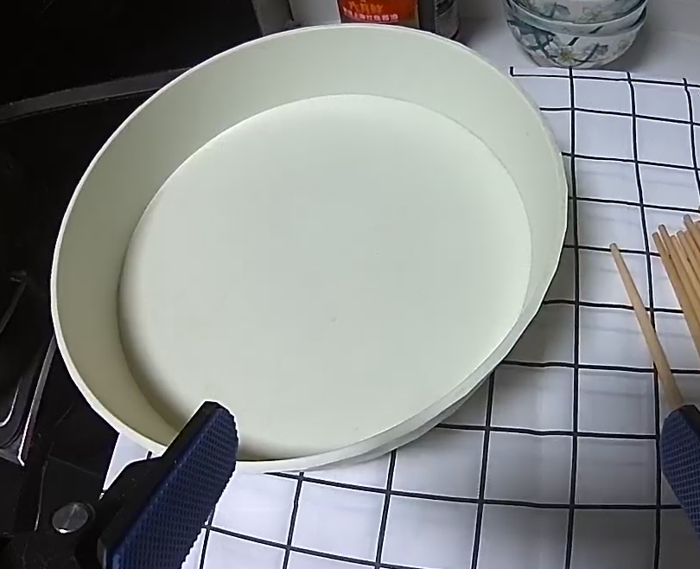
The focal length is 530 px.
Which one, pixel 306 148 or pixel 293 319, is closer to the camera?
pixel 293 319

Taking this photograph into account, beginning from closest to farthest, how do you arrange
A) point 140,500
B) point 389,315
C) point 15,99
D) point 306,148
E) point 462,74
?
1. point 140,500
2. point 389,315
3. point 462,74
4. point 306,148
5. point 15,99

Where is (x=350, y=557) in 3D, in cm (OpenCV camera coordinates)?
(-0.5, 13.7, 24.3)

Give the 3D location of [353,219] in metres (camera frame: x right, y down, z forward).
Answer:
(0.002, -0.039, 0.318)

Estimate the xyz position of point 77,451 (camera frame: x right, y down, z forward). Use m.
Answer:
(-0.185, 0.109, 0.307)

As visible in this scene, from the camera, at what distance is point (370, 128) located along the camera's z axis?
354mm

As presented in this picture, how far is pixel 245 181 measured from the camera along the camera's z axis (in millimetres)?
352

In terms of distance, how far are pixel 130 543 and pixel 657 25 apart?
53.7 cm

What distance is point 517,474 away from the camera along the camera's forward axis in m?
0.25

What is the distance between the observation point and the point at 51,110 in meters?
0.52

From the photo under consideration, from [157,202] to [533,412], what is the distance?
28.3 centimetres

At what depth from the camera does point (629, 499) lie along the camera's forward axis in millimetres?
227

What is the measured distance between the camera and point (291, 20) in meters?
0.48

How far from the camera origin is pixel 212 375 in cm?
28.5

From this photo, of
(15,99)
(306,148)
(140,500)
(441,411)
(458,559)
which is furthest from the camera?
(15,99)

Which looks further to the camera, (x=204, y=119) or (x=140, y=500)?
(x=204, y=119)

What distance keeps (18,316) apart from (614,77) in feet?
1.56

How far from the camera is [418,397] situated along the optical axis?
0.838 ft

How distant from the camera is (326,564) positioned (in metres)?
0.24

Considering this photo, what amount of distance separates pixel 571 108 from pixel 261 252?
241 mm

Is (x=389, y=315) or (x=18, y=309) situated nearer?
(x=389, y=315)

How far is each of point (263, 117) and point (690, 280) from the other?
0.32 meters

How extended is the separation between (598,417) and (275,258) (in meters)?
0.20
